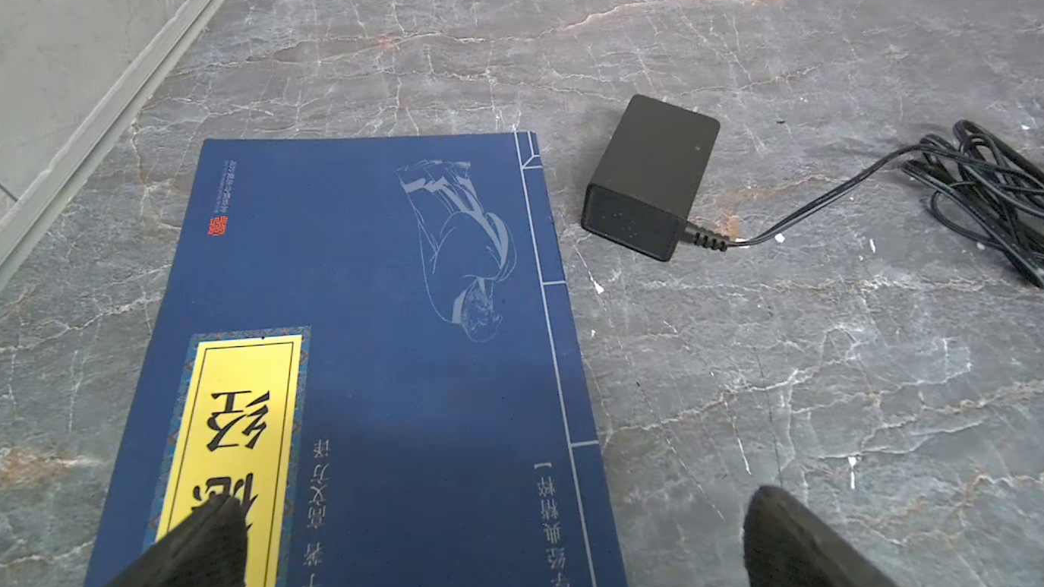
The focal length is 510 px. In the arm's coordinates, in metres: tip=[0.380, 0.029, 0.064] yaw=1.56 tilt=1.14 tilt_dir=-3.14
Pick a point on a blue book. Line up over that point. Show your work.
Blue book: at (361, 389)
Spot straight below the gripper: (493, 569)
Error right in the image ~ -0.037 m
Error up in the image ~ 0.043 m
Image right, in the arm's axes = (cos(yaw), sin(yaw)) = (cos(1.56), sin(1.56)) = (0.011, 1.000)
Image up, in the arm's axes = (-sin(yaw), cos(yaw)) = (-1.000, 0.011)
Move = error right * image right + error up * image up = -0.037 * (0.011, 1.000) + 0.043 * (-1.000, 0.011) = (-0.043, -0.037) m
New position = tip + move = (0.380, 0.029) + (-0.043, -0.037) = (0.337, -0.008) m
Length of the move = sqrt((-0.043)**2 + (-0.037)**2) = 0.057 m
Lined up to begin with (within 0.02 m)? 0.057 >= 0.02, so no
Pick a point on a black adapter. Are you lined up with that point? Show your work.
Black adapter: at (655, 159)
Spot straight below the gripper: (493, 569)
Error right in the image ~ 0.059 m
Error up in the image ~ 0.114 m
Image right, in the arm's axes = (cos(yaw), sin(yaw)) = (cos(1.56), sin(1.56)) = (0.011, 1.000)
Image up, in the arm's axes = (-sin(yaw), cos(yaw)) = (-1.000, 0.011)
Move = error right * image right + error up * image up = 0.059 * (0.011, 1.000) + 0.114 * (-1.000, 0.011) = (-0.113, 0.060) m
New position = tip + move = (0.380, 0.029) + (-0.113, 0.060) = (0.267, 0.089) m
Length of the move = sqrt((-0.113)**2 + 0.060**2) = 0.128 m
Lined up (within 0.02 m)? 0.128 >= 0.02, so no
